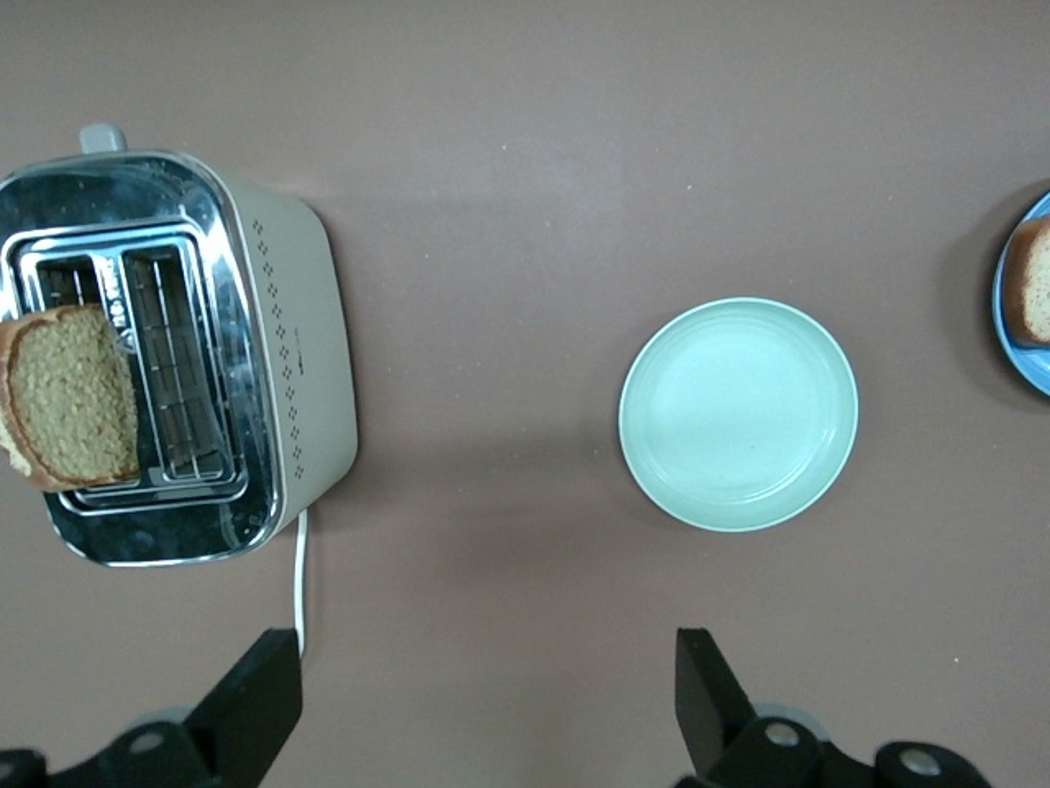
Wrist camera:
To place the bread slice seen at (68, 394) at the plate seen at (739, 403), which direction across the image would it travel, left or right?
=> Right.
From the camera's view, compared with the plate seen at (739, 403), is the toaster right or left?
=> Left.
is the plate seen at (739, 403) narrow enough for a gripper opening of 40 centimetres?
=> Yes.
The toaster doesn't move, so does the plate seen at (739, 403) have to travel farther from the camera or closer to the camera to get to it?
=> Closer.
